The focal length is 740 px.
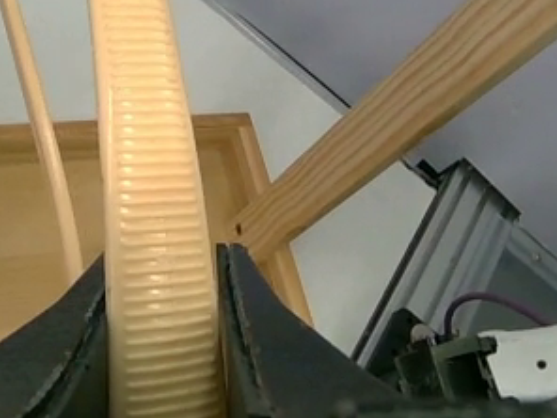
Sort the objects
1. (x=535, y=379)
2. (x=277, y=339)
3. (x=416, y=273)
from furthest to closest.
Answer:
1. (x=416, y=273)
2. (x=535, y=379)
3. (x=277, y=339)

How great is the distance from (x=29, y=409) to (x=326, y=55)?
2.668ft

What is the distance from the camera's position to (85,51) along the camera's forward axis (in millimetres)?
713

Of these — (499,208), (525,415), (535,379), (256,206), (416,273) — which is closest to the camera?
(525,415)

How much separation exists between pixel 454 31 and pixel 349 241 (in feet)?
1.206

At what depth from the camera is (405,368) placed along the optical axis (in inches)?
24.41

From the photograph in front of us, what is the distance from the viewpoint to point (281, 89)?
0.809 meters

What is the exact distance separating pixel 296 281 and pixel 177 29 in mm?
308

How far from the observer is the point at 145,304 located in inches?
3.83

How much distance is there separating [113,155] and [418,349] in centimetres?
55.3

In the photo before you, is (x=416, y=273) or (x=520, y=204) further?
(x=520, y=204)

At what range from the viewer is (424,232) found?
0.813 meters

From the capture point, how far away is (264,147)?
76.5cm

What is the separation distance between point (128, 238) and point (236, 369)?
25 millimetres

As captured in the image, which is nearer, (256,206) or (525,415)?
(525,415)

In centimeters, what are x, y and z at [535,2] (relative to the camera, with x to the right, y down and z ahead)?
(12.9, -10.5, 38.3)

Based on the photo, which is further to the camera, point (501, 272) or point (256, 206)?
point (501, 272)

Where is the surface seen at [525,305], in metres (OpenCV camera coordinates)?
(0.269, 0.105, 0.843)

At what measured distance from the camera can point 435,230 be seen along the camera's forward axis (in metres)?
0.821

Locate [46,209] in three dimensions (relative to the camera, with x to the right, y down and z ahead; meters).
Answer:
(-0.201, 0.001, 0.625)

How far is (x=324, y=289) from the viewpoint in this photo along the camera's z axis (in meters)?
0.730

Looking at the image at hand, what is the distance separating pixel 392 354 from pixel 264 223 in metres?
0.194

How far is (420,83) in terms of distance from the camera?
45.3 cm
